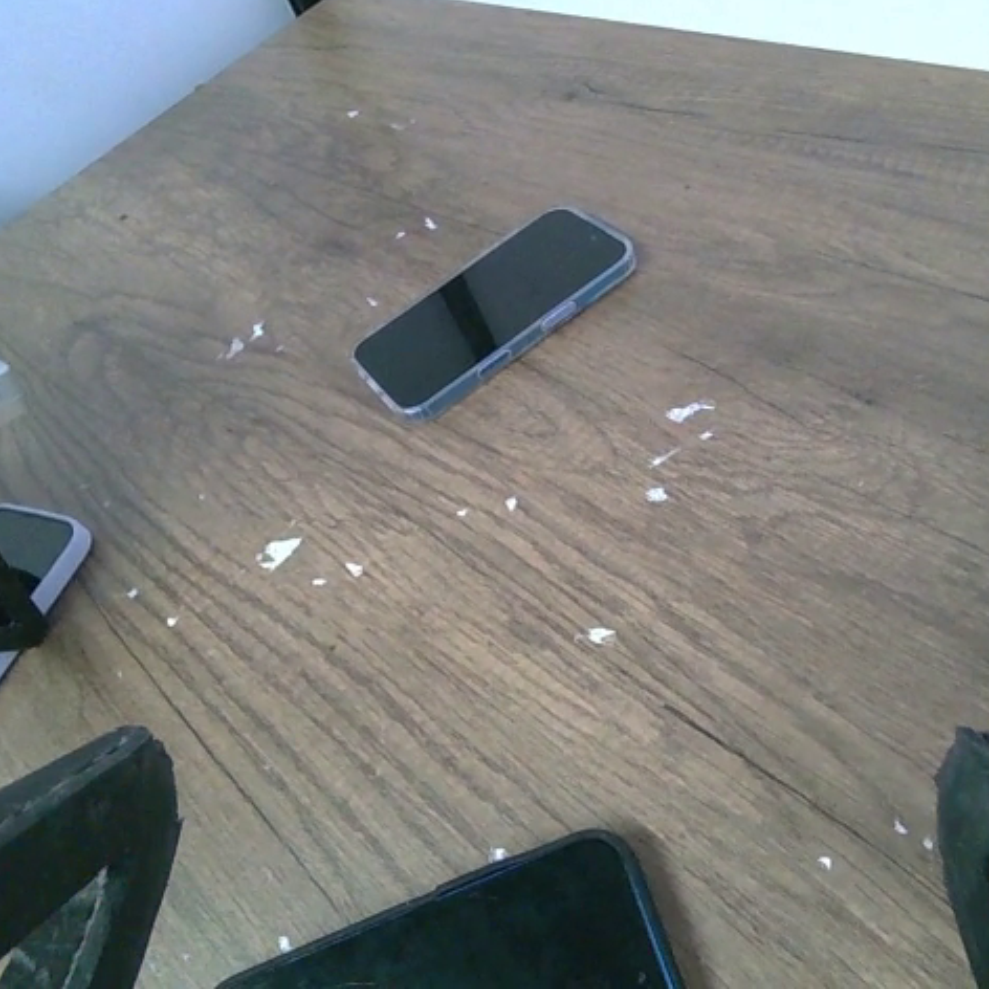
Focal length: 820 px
Prompt: How much space is there between your fingertips and the phone @ column 562, row 260? Round it. Tell me briefly.
Response: 37 cm from the fingertips.

